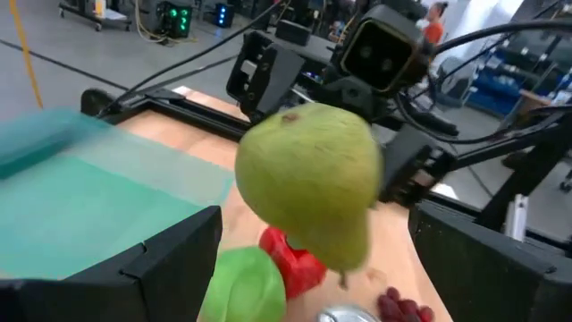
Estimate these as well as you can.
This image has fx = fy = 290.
offset fingertips→the fruit, gripper frame, all three axes
In mm, please.
0 mm to the left; 5 mm up; 18 mm forward
